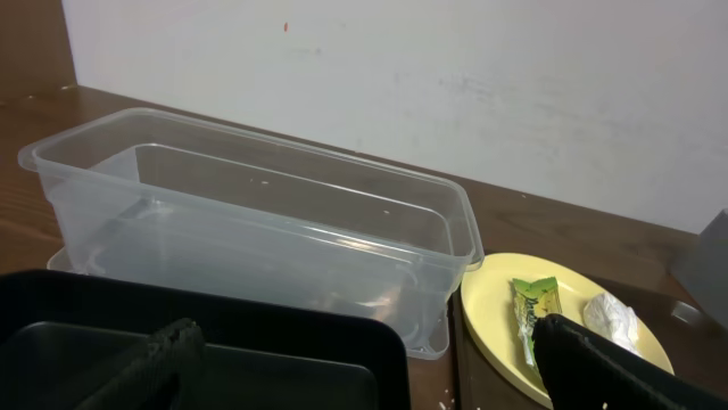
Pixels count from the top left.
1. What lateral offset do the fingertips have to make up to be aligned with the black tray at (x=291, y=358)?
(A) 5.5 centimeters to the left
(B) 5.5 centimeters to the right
(A)
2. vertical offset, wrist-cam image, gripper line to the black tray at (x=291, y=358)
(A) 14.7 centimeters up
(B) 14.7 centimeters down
(B)
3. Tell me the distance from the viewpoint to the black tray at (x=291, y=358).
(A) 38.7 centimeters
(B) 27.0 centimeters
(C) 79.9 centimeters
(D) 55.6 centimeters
(B)
